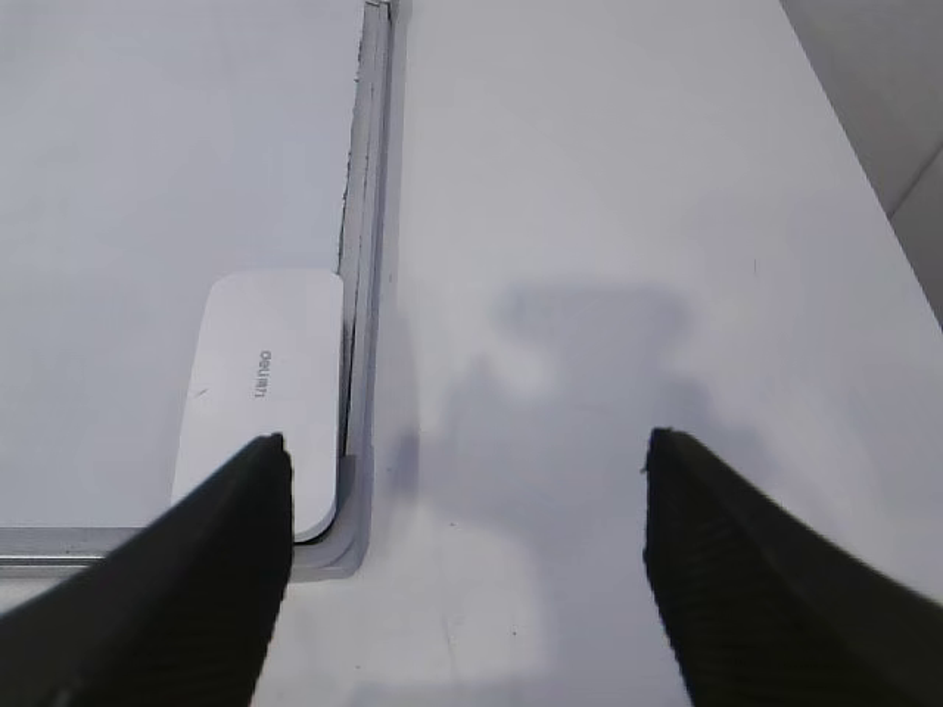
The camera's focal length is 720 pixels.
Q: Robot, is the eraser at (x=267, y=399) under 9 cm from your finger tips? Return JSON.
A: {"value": false}
